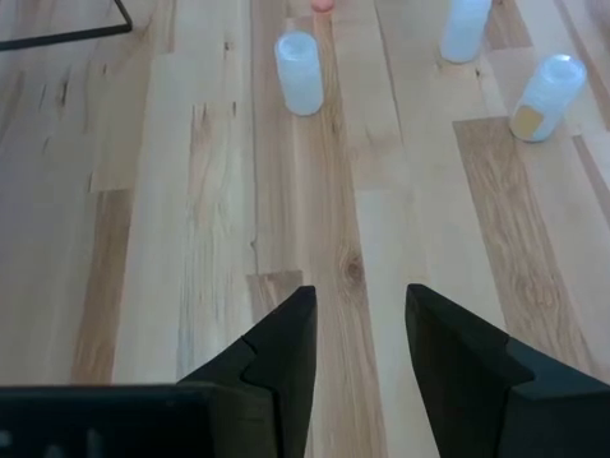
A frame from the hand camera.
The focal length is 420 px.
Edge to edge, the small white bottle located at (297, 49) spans 3 cm.
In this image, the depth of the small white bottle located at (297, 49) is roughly 30 cm.
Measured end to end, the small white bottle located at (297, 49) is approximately 6 cm.
